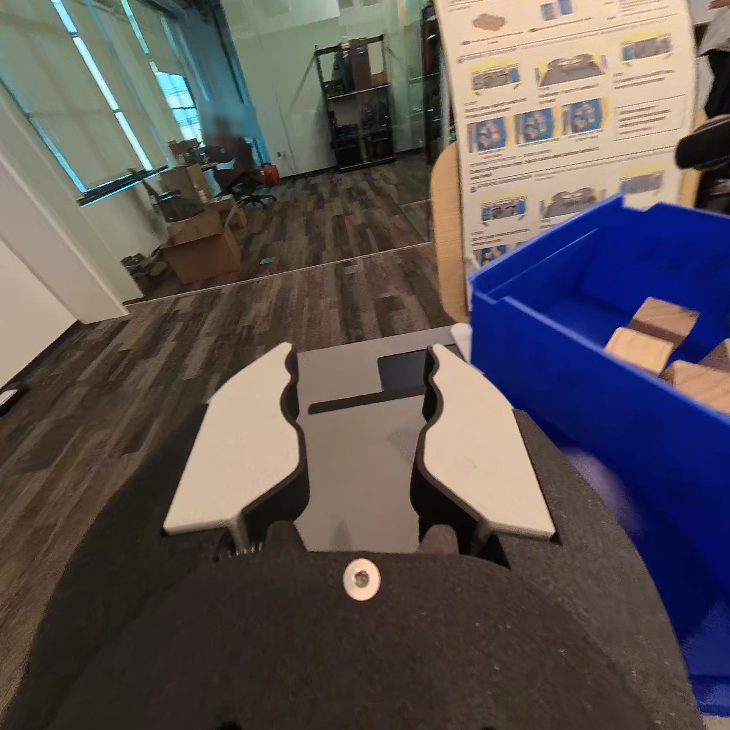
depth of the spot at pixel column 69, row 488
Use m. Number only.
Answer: 1.404
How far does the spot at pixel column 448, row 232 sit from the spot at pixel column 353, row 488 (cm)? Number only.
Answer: 37.4
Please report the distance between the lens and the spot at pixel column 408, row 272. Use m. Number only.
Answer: 2.461
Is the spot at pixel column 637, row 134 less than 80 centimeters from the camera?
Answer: yes
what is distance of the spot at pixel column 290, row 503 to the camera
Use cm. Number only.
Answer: 7.1
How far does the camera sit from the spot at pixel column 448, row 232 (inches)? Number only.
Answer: 16.3
